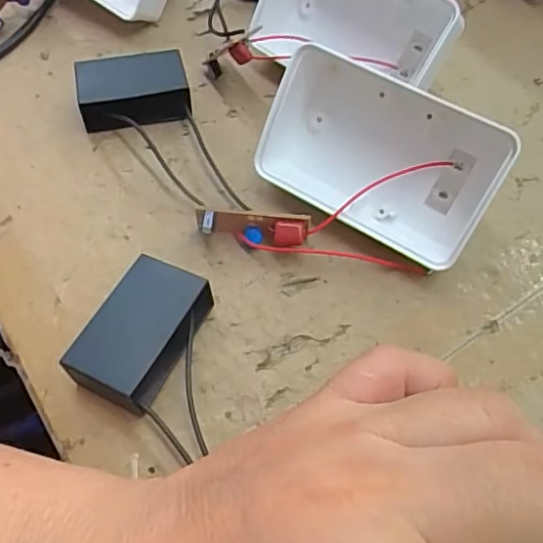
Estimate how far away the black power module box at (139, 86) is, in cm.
25.7
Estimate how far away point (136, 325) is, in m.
0.182
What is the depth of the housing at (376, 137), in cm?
22.1
